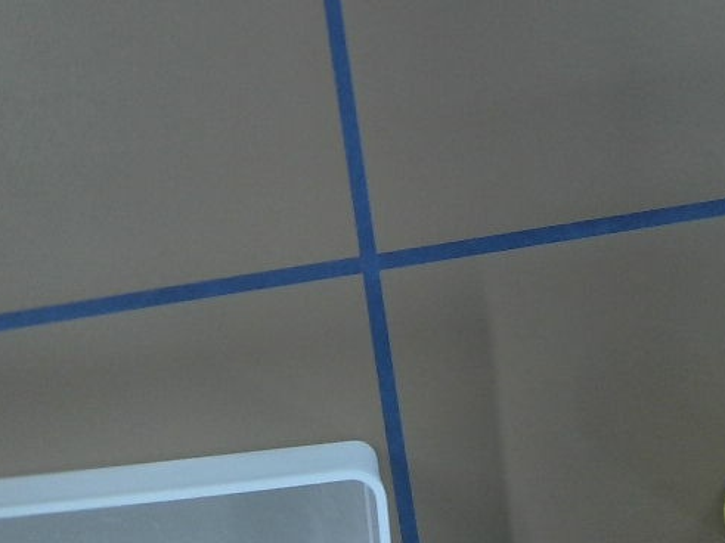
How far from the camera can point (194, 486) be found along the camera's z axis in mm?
311

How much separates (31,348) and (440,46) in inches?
11.75

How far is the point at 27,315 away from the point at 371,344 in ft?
0.665

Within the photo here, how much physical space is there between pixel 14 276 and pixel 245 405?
0.156 meters

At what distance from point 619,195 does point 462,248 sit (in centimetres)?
9.6

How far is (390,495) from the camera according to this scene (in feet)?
1.301

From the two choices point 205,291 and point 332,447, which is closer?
point 332,447

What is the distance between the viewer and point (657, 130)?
39.3 cm

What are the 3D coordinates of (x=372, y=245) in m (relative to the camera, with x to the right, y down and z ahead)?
(0.006, -0.015, 0.401)

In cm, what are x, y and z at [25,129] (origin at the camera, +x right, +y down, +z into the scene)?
(-19.9, -8.4, 41.5)

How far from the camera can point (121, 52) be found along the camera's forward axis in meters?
0.413

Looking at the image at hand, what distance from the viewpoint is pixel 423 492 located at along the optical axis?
1.296 feet

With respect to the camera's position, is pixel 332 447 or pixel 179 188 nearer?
pixel 332 447

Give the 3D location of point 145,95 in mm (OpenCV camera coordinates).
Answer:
(-128, -104, 412)

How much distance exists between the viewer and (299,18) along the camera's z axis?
0.408m

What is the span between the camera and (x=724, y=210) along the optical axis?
1.278 feet

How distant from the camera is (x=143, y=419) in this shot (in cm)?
40.6

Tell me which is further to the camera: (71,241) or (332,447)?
(71,241)

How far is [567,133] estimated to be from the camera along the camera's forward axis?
396 millimetres

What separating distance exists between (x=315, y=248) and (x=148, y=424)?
14.1 centimetres

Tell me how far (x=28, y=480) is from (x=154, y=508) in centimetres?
7.0
